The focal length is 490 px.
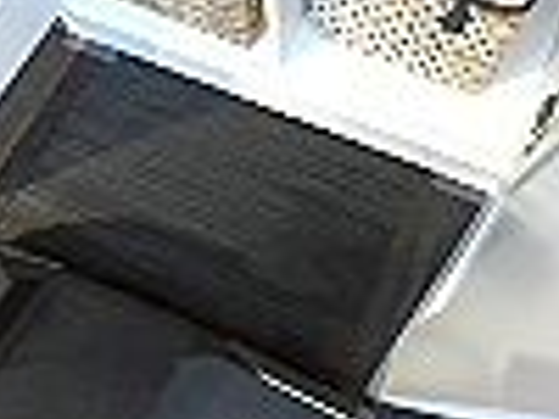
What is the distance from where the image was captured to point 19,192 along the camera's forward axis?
83.3 cm

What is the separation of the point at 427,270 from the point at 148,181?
18.90 inches

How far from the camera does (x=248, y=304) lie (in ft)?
2.480

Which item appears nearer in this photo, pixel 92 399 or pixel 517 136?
pixel 92 399

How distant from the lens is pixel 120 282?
2.546 feet

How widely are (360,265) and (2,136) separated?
25.34 inches

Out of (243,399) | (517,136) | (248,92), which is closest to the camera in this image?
(243,399)

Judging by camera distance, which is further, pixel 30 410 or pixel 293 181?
pixel 293 181

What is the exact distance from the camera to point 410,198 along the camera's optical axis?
0.799 m

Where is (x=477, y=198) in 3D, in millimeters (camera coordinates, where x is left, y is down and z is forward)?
(-328, -18, 787)

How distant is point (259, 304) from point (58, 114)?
1.590 ft

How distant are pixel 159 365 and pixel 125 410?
0.173ft

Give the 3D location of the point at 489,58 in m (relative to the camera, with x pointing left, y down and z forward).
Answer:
(-0.295, -0.212, 0.677)

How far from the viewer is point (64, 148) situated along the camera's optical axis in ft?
2.809

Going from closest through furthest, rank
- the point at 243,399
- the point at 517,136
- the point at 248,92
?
the point at 243,399
the point at 517,136
the point at 248,92

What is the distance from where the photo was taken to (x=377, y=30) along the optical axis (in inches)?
28.63

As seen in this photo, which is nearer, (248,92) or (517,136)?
(517,136)

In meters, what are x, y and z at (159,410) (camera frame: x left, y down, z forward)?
(0.112, 0.190, 0.458)

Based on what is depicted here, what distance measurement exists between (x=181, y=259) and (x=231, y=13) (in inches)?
14.92

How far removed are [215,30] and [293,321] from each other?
47.2cm

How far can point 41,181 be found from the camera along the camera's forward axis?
2.751 ft

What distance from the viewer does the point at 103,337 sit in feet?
1.734

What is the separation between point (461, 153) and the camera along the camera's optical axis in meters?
0.735
